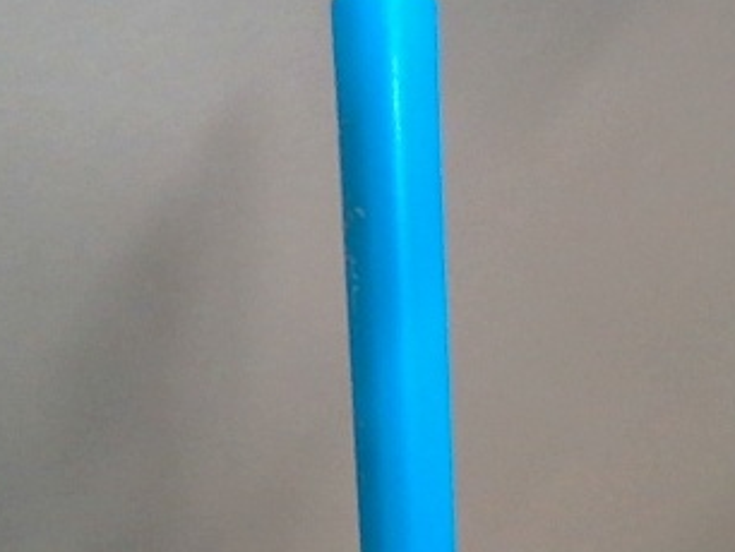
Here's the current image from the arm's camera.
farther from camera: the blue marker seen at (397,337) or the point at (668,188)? The point at (668,188)
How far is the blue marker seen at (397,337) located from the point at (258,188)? ~8.3 in
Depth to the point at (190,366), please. ~13.6 in
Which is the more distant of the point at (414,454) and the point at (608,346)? The point at (608,346)
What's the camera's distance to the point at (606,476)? ~16.4 in
